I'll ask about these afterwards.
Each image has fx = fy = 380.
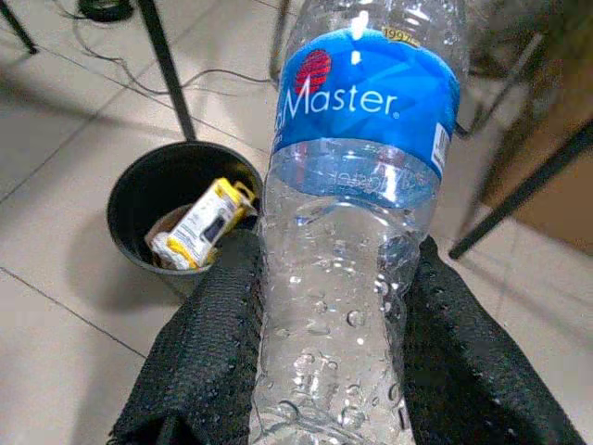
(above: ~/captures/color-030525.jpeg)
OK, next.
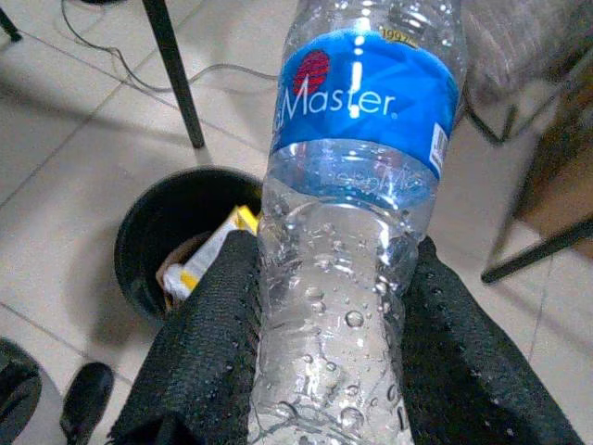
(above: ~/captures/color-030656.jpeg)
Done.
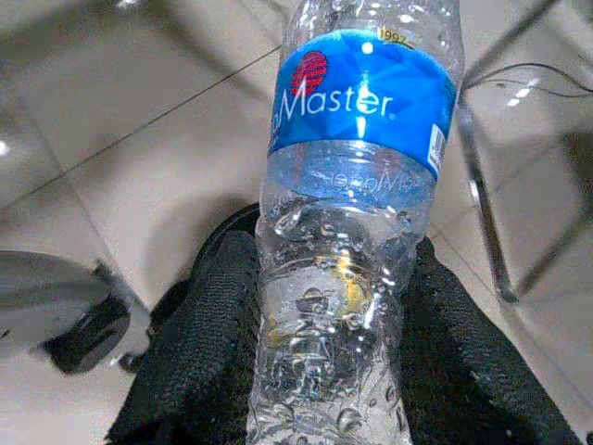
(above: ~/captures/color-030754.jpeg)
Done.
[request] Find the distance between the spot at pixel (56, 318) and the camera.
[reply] 33.5 cm
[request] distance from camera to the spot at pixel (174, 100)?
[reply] 82.7 cm
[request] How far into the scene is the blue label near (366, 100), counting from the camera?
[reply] 8.2 cm
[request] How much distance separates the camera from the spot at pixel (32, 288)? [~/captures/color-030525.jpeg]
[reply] 80.0 cm
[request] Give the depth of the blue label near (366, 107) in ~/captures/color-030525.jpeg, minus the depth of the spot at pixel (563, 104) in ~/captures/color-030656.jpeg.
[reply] -83.7 cm
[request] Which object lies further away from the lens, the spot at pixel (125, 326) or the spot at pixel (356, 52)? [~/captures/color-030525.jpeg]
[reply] the spot at pixel (125, 326)
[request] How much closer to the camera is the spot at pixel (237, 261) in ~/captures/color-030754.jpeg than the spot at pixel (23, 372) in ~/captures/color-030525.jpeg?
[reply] 64.4 cm
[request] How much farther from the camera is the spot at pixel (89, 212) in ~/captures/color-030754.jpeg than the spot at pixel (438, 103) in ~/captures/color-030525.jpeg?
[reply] 66.9 cm
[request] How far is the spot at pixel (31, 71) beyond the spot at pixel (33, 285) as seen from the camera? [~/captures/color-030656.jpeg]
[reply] 19.4 cm
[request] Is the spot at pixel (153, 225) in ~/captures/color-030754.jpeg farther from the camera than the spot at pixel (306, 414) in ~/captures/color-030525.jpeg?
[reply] yep
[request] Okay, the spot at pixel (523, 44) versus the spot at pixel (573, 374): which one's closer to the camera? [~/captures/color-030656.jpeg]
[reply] the spot at pixel (523, 44)
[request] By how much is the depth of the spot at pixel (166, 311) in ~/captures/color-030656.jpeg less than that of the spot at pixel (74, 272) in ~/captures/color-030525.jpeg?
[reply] 21.2 cm
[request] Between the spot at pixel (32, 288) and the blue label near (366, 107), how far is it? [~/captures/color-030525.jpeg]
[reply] 93.4 cm
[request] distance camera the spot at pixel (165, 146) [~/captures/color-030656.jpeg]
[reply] 86.7 cm
